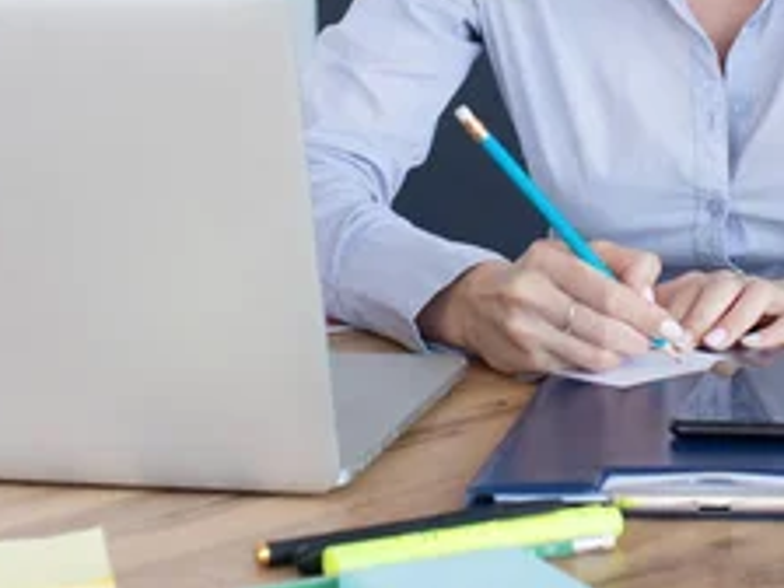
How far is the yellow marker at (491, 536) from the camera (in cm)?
128.4
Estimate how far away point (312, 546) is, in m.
1.276
